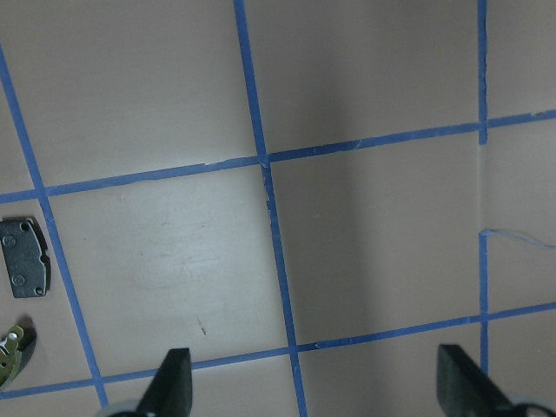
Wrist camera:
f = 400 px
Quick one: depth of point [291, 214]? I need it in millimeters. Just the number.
453

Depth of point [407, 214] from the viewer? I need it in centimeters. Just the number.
46.1

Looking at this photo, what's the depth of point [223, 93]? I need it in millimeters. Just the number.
415

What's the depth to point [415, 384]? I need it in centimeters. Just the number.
52.2

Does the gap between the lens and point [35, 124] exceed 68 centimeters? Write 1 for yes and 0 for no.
0

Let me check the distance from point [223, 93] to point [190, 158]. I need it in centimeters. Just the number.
7.7

